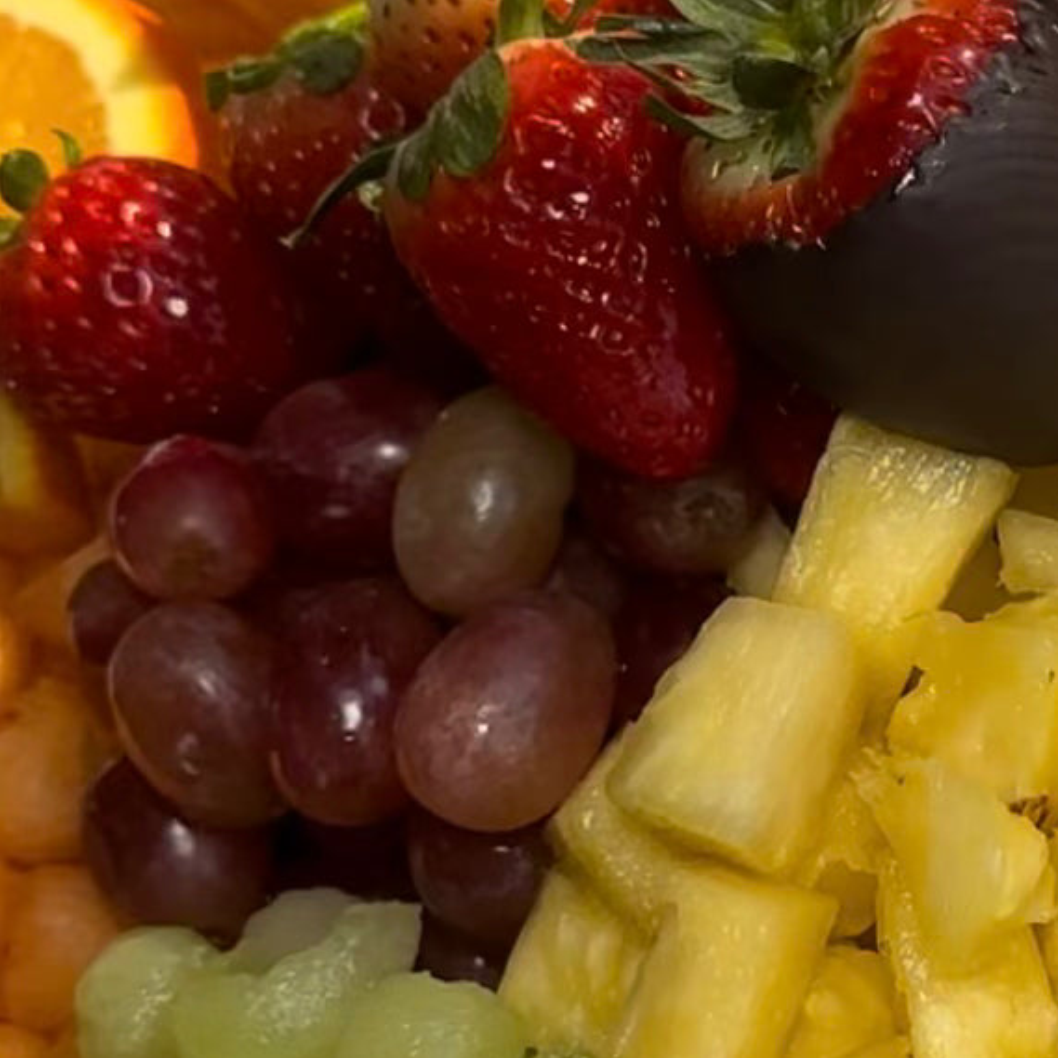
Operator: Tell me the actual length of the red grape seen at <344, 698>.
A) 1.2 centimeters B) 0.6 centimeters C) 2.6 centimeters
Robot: C
